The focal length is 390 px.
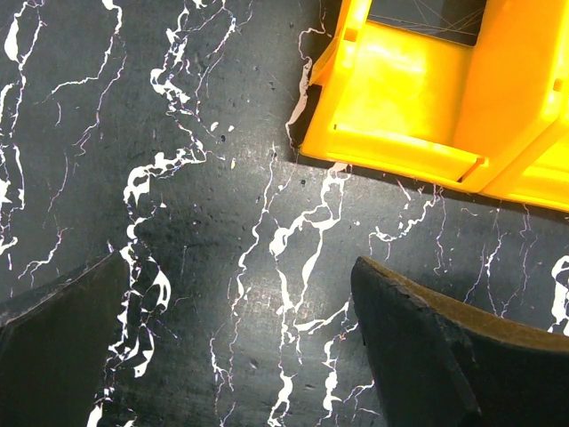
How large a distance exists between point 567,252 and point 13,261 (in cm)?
40.3

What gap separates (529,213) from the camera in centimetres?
30.4

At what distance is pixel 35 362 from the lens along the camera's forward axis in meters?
0.08

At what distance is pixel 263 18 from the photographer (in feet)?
0.87

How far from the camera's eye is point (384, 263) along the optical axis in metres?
0.29

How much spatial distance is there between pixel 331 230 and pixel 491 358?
210 millimetres

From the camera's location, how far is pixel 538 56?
0.22 metres

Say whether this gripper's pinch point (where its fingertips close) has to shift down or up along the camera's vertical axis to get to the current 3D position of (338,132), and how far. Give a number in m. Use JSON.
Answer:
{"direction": "up", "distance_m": 0.067}

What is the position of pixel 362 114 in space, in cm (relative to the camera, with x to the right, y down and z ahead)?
(5.3, -6.8, 27.2)

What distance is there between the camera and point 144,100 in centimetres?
25.4

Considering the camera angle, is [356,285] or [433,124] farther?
[433,124]

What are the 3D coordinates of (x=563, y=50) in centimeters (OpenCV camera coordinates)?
(14.2, -8.4, 21.3)

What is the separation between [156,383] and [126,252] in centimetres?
9.7

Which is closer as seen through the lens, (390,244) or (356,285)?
(356,285)

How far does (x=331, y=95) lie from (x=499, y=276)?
19.6cm

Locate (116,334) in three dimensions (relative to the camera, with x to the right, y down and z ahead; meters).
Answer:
(-0.119, 0.085, 0.258)

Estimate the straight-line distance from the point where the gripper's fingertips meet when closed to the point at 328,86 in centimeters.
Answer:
11.3

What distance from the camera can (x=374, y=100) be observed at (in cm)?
27.4

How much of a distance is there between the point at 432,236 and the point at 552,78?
121 millimetres

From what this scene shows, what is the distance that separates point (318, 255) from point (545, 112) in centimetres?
15.3

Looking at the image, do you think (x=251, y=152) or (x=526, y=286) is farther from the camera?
(x=526, y=286)

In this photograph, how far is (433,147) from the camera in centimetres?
24.1

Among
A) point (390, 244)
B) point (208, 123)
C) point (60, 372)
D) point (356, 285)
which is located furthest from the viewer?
point (390, 244)

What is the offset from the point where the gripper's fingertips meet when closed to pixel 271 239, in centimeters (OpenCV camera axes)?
(1.0, -0.1, 12.5)

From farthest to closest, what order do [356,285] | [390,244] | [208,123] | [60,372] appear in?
1. [390,244]
2. [208,123]
3. [356,285]
4. [60,372]

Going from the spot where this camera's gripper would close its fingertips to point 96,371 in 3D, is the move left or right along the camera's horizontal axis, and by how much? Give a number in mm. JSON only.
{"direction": "left", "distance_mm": 41}

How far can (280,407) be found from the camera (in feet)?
0.92
